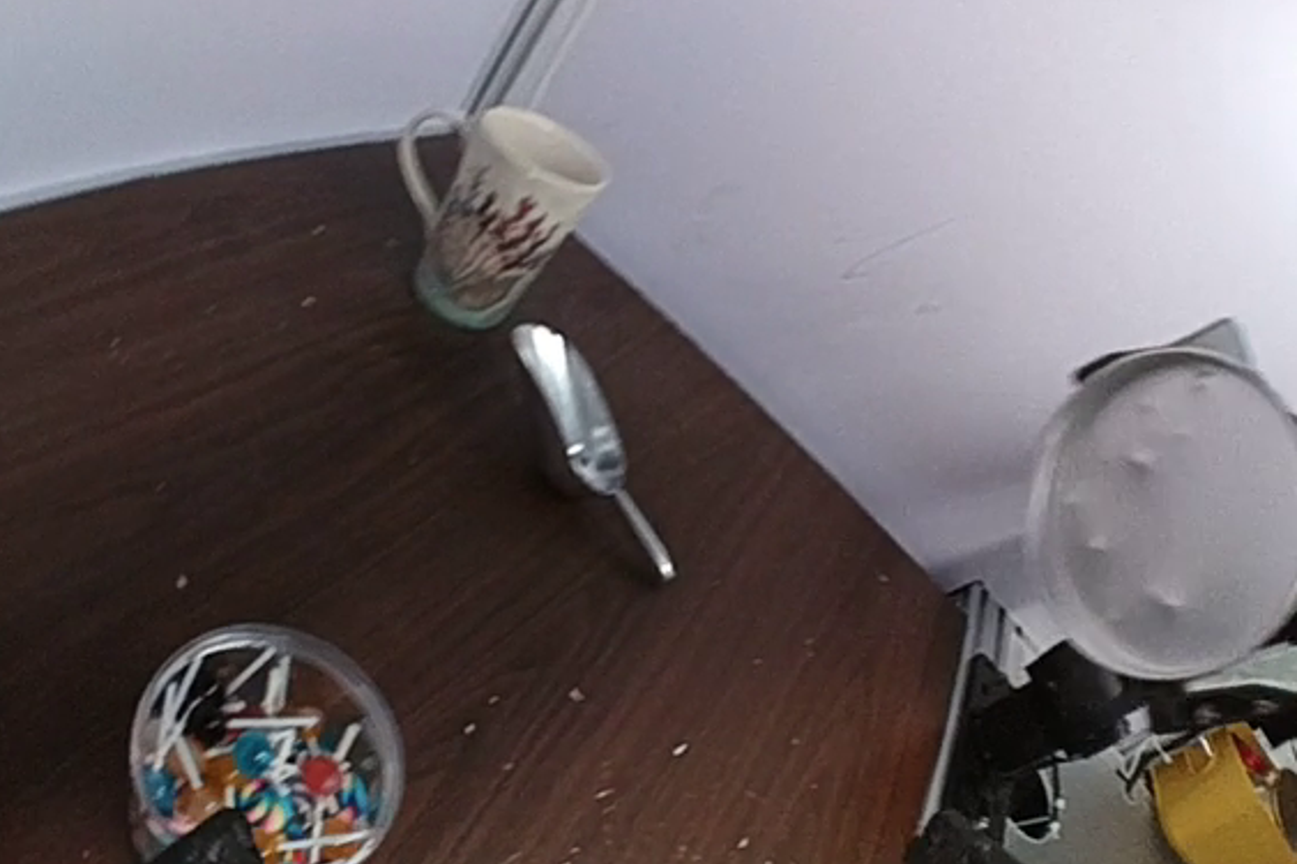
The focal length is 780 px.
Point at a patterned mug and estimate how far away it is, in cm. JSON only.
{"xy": [494, 210], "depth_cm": 47.3}
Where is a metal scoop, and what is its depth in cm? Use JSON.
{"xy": [577, 425], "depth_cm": 46.3}
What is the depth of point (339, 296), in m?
0.500
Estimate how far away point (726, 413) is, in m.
0.663
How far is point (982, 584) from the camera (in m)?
0.725
